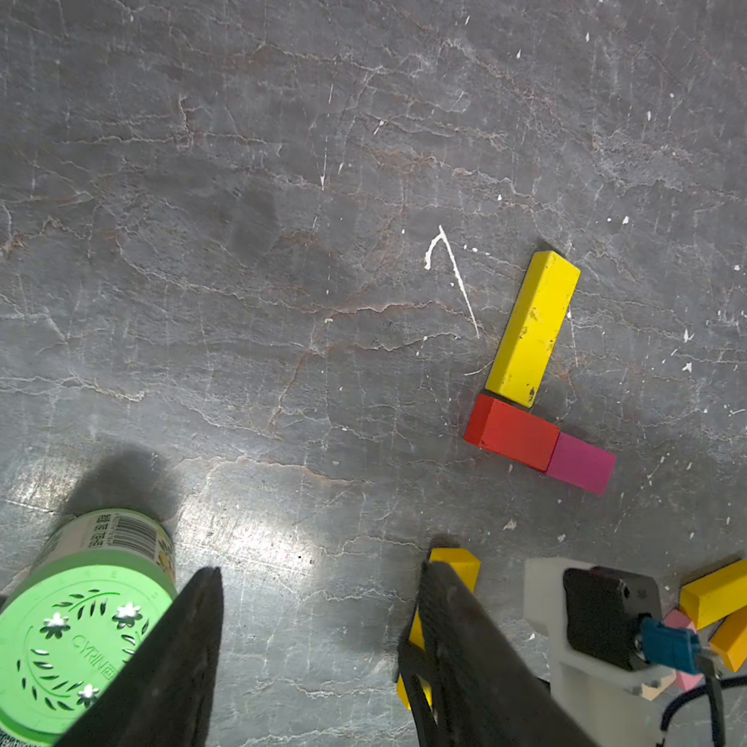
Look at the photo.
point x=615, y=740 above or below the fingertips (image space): Below.
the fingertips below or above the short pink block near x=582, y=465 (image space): Below.
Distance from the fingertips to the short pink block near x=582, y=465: 10.1 in.
